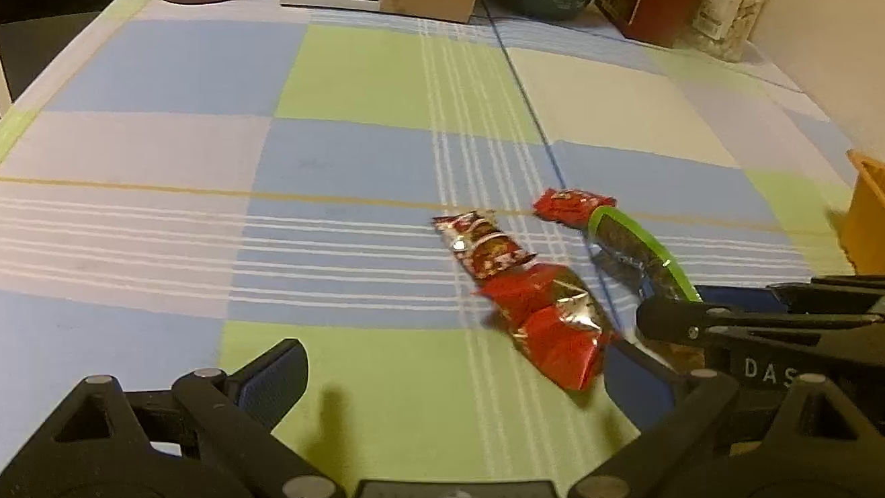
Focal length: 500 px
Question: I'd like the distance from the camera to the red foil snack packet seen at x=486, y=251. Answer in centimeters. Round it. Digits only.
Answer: 23

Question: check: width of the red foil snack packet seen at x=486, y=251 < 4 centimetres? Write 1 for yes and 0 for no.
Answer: 1

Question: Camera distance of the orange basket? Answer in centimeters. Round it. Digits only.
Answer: 27

